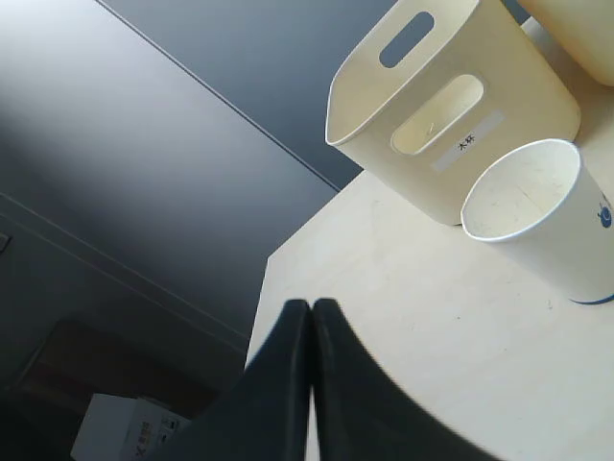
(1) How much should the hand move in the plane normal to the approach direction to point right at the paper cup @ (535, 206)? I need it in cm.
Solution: It's 16.0 cm to the right and 4.3 cm down.
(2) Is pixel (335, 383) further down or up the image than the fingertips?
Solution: Pixel (335, 383) is further down in the image.
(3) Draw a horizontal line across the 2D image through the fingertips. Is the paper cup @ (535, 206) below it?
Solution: No.
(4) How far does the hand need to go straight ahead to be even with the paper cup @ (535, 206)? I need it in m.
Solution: 0.213 m along the approach axis.
